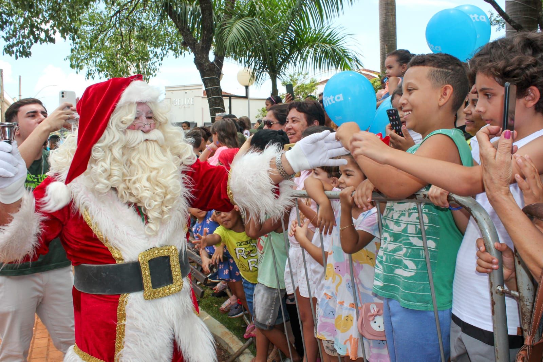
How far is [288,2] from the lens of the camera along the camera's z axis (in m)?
8.16

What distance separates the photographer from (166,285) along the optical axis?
2.17 metres

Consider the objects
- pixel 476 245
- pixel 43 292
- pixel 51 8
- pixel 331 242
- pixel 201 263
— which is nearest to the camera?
pixel 476 245

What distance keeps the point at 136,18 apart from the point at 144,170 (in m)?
10.2

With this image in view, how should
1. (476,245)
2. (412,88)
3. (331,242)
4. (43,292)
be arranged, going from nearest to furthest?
(476,245)
(412,88)
(331,242)
(43,292)

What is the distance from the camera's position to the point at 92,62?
1315 centimetres

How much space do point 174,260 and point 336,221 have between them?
3.27 ft

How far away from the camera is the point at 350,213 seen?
218cm

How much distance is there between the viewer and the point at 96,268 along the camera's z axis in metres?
2.14

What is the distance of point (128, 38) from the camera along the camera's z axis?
1182 cm

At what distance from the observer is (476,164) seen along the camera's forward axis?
206cm

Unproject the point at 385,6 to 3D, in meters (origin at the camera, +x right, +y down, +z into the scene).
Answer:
(2.03, -3.12, 7.48)

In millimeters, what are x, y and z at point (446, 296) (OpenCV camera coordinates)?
(779, 516, 1862)

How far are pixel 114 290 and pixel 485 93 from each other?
1.96 metres

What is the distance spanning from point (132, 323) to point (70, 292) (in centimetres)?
149

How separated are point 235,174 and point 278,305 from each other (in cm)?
141

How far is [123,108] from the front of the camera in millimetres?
2238

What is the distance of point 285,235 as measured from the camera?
284cm

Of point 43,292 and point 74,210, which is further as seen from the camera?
point 43,292

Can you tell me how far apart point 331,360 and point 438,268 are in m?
1.22

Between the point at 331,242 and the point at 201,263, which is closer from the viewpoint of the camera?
the point at 331,242

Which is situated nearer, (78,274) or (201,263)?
(78,274)

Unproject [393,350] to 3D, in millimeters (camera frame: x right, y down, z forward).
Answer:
(587, 815, 2002)
